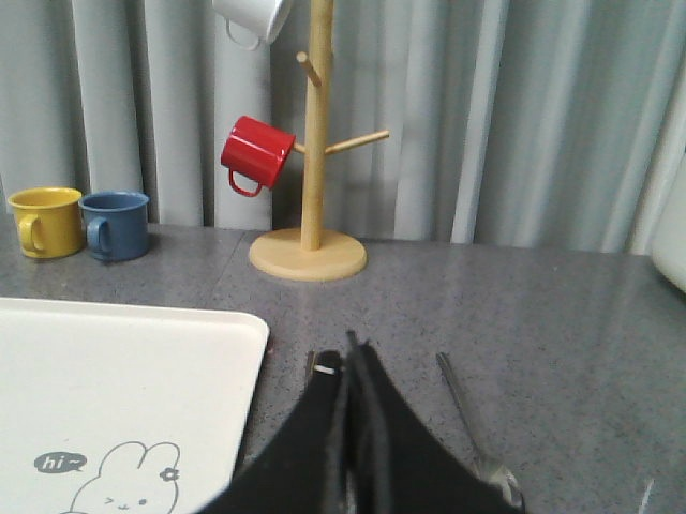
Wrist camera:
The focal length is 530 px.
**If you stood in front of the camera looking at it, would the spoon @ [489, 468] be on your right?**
No

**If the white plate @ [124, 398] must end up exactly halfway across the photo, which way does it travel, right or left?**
Right

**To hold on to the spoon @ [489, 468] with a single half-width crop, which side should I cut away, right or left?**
Left

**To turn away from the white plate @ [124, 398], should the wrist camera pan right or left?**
Right

